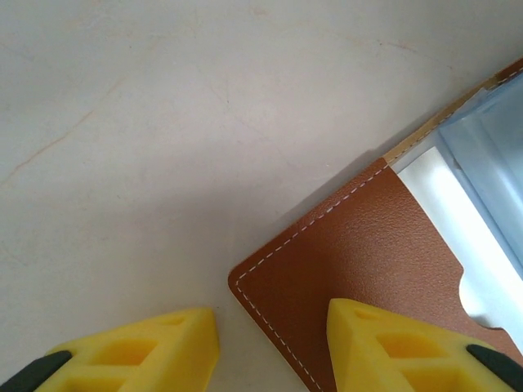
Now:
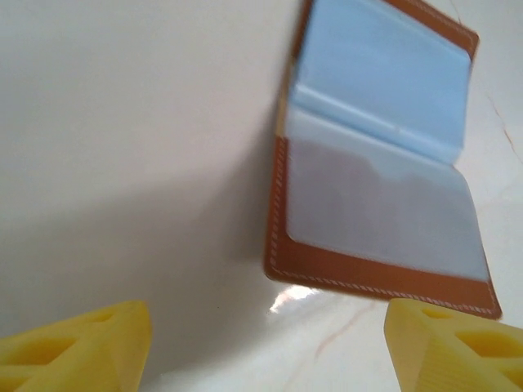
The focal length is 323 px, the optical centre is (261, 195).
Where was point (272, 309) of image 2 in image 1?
out of view
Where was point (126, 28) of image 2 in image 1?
[135, 251]
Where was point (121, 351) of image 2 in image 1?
on the gripper
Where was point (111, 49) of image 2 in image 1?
[116, 285]
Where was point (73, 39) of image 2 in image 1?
[64, 280]
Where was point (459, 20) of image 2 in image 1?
out of view
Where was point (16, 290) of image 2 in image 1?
out of view
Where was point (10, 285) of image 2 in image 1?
out of view
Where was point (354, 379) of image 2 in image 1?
out of view
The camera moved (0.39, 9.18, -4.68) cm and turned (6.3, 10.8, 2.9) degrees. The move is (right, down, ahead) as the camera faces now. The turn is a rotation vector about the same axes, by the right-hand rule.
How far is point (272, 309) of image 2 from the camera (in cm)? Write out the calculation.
In image 1: out of view, so can't triangulate
Depth by eye ≈ 13.9 cm
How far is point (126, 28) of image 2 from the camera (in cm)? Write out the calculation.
In image 1: (135, 251)
Lens distortion: small
Corrected for the turn = (135, 251) rotated by (-6.3, -10.8, -2.9) degrees = (58, 305)
Shift in y = 305 − 28 = 277 px
Pixels from centre = 305 − 195 = 110 px
Depth = (focal length × move down − pixels from centre × move ahead) / shift = (323 × 9.18 − 110 × (-4.68)) / 277 = (2965.14 − (-514.8)) / 277 = 3479.94 / 277 = 12.6 cm
